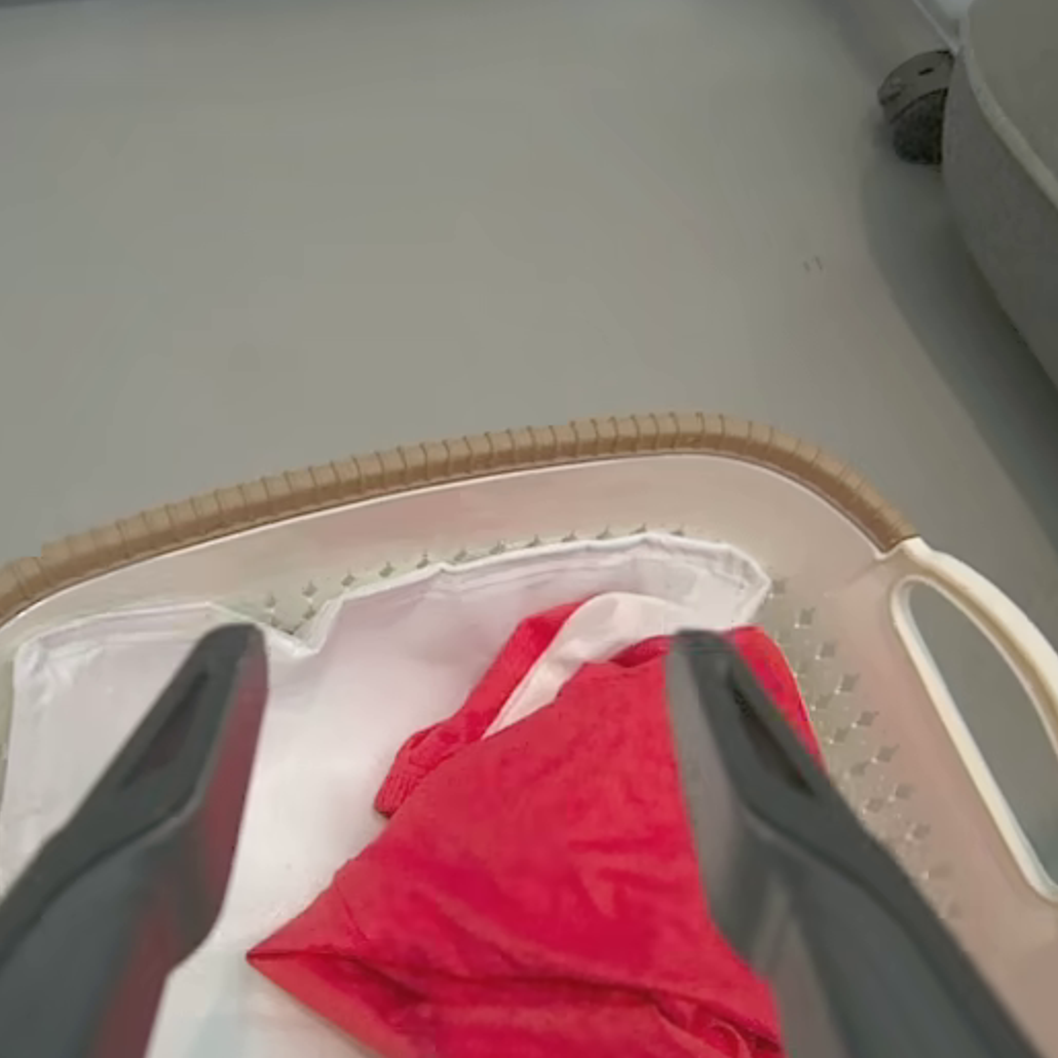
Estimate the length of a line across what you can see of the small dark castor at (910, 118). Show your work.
Real size ≈ 6.0 cm
Edge pixels: (905, 159), (919, 53)
Apparent size = √((919 − 905)² + (159 − 53)²) = 107 px
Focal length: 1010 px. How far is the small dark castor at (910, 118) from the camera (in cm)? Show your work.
Depth = focal length × real size ÷ apparent size = 1010 × 6.0 ÷ 107 = 56.6 cm
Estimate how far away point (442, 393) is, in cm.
47.7
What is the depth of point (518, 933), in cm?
27.6
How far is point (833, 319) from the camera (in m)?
0.534
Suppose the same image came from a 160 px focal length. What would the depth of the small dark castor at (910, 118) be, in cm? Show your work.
Depth = focal length × real size ÷ apparent size = 160 × 6.0 ÷ 107 = 9.0 cm
